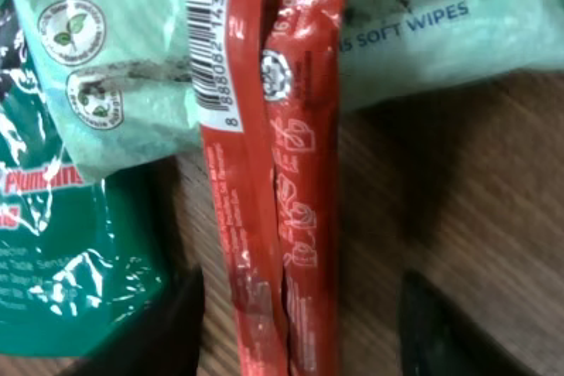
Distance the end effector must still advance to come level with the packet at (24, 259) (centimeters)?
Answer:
approximately 3.6 cm
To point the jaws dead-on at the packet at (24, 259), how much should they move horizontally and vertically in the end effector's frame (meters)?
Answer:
0.084 m to the left / 0.024 m down
